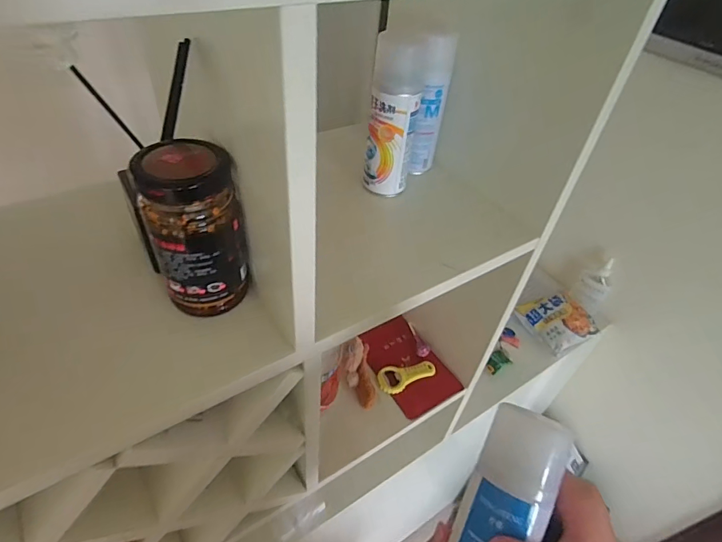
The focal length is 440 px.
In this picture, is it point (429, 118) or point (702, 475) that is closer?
point (429, 118)

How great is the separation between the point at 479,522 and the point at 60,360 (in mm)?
381

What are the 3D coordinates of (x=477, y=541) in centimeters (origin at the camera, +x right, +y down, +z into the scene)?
(7.3, 16.8, 27.0)

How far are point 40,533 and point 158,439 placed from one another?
0.097m

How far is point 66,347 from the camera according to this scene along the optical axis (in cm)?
40.8

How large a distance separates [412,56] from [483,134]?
0.453ft

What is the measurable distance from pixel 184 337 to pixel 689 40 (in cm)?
91.1

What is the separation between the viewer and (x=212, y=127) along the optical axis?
339mm

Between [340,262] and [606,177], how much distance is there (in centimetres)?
62.1

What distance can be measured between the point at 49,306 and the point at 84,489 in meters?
0.184

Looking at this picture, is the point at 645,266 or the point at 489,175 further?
the point at 645,266

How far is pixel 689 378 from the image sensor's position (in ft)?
3.563

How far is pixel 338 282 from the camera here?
59.2 cm

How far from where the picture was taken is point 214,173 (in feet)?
0.981

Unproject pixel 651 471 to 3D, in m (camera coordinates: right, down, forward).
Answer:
(0.832, 0.575, 1.242)

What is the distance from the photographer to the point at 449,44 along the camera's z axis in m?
0.462

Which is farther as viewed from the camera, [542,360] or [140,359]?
[542,360]

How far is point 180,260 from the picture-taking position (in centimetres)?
31.8

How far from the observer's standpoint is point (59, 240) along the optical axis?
0.417 meters

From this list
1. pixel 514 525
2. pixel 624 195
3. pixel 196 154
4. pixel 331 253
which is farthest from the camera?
pixel 624 195

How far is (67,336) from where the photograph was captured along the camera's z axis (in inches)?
16.16

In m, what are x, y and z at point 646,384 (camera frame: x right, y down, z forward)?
(0.763, 0.302, 1.158)

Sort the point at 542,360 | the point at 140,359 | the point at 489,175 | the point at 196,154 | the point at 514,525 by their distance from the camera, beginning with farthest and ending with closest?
the point at 542,360
the point at 489,175
the point at 140,359
the point at 196,154
the point at 514,525
